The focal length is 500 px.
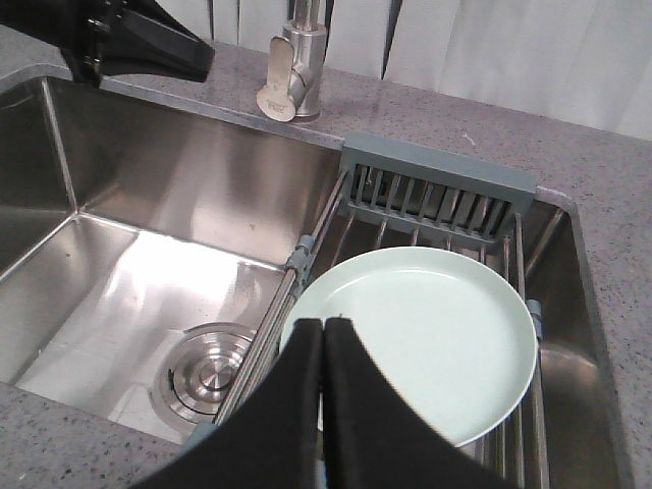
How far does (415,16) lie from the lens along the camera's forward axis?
1.938ft

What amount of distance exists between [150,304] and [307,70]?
0.32 metres

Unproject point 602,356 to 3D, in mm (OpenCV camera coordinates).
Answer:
(185, 83, 343)

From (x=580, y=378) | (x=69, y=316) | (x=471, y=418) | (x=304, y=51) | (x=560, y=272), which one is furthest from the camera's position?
(x=69, y=316)

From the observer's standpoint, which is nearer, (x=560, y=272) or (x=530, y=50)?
(x=560, y=272)

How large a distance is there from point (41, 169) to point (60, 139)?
0.140 ft

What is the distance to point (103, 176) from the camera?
0.64 m

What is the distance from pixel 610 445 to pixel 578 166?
1.042ft

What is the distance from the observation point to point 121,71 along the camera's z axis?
0.36 m

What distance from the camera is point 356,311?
1.358 ft

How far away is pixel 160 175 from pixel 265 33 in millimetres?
232

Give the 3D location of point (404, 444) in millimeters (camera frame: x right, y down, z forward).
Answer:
(11, 29, 69)

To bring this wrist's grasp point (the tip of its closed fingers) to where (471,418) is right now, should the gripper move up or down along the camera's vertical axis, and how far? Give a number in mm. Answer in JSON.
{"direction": "down", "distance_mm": 90}

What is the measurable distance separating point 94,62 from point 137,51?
0.098 feet

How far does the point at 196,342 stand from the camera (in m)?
0.56

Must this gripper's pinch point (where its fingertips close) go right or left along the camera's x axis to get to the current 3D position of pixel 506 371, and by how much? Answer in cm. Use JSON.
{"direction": "right", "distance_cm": 12.3}

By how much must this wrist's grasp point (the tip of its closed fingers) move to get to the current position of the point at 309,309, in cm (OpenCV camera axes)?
(-1.3, 3.1, 27.8)

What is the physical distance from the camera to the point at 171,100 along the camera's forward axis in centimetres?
55.6

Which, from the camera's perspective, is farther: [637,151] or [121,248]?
[121,248]

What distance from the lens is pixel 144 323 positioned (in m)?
0.57

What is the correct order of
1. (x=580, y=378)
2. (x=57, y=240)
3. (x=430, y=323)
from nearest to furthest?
(x=580, y=378)
(x=430, y=323)
(x=57, y=240)

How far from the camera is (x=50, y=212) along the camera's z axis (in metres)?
0.64

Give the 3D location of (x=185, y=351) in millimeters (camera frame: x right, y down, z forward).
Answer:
(-152, 130, 552)

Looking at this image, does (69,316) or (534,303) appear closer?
(534,303)

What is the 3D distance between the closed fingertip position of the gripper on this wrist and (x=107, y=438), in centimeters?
18.7

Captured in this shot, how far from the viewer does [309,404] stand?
80mm

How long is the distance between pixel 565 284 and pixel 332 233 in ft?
0.72
